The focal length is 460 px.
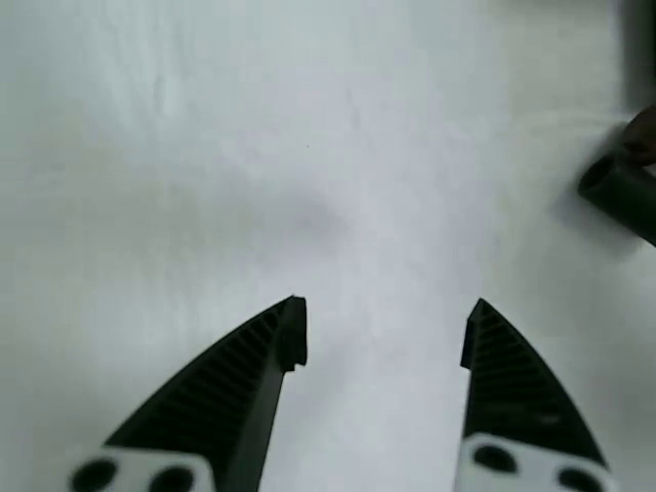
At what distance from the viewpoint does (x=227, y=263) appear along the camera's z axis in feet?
0.577

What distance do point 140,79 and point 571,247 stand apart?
16.4cm

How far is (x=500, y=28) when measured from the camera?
0.503ft

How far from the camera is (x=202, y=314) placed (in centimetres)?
18.1

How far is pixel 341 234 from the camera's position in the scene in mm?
171

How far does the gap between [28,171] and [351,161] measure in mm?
119

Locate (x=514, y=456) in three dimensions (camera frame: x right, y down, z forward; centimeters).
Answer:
(3.0, 3.4, 7.3)

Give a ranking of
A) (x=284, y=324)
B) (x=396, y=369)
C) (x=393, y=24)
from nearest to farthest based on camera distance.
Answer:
1. (x=284, y=324)
2. (x=393, y=24)
3. (x=396, y=369)

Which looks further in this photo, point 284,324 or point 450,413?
point 450,413

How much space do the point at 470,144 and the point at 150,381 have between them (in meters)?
0.153

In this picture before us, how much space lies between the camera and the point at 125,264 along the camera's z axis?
0.584 ft

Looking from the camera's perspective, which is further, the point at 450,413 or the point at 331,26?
the point at 450,413

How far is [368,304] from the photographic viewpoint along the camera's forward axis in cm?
17.6

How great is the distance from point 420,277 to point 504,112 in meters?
0.064

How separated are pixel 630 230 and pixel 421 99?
0.082m

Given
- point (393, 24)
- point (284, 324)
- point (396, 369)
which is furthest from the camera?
point (396, 369)

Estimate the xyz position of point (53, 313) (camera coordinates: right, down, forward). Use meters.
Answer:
(-0.105, 0.028, 0.184)

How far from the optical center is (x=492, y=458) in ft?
0.246

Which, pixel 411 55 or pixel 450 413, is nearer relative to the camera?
pixel 411 55

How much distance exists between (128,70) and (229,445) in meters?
0.135

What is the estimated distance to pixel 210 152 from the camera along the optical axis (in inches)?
6.57

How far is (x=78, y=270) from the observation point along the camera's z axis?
0.180 meters

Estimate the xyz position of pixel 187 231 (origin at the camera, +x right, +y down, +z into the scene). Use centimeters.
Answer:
(-4.9, -0.4, 17.4)
